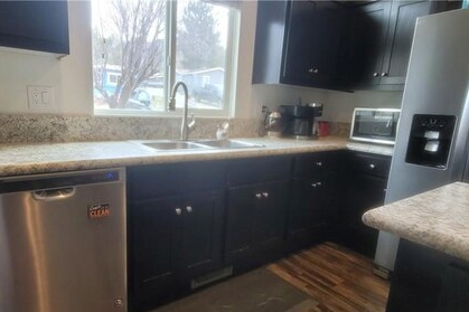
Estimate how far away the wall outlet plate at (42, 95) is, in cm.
160.2
